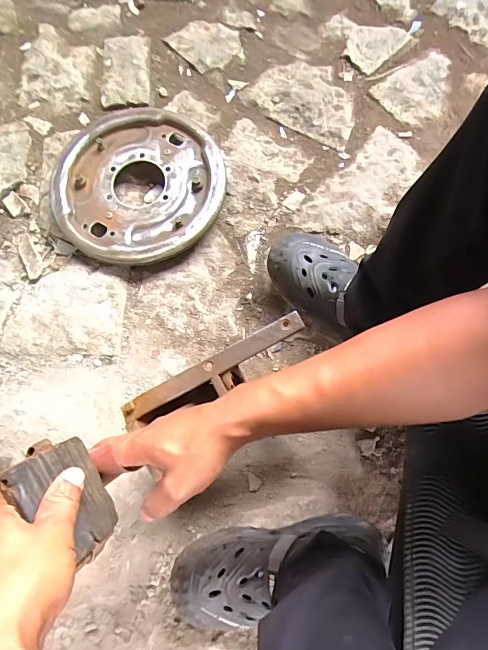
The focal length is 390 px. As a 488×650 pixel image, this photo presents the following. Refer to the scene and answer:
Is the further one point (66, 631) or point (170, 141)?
point (170, 141)

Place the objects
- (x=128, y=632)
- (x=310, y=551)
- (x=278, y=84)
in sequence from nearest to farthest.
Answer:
(x=310, y=551)
(x=128, y=632)
(x=278, y=84)

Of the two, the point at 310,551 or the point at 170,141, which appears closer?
the point at 310,551

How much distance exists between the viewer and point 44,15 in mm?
827

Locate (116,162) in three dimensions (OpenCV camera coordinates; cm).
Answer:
(-22.6, -28.9, 69.4)

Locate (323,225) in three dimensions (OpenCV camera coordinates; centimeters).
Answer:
(13.6, -17.0, 66.7)

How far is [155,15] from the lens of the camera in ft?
2.658

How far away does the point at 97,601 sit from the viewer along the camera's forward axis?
55.0 centimetres

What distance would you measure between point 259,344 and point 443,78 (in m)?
0.669

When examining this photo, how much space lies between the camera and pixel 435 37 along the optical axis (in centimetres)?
76.7

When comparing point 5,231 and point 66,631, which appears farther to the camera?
point 5,231

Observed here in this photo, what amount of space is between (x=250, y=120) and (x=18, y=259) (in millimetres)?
493

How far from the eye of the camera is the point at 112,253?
63.9 centimetres

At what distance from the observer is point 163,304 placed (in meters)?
0.653

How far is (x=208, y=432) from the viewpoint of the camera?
314mm

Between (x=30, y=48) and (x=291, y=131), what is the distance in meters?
0.561

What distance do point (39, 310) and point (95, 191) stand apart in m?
0.225

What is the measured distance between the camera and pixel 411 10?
0.800 metres

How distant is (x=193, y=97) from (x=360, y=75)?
0.327 metres

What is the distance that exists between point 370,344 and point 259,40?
782 millimetres

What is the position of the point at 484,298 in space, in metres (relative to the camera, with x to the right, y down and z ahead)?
(0.166, -0.018, 0.269)

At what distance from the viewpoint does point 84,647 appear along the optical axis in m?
0.532

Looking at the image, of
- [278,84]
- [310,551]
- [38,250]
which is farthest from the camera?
[278,84]
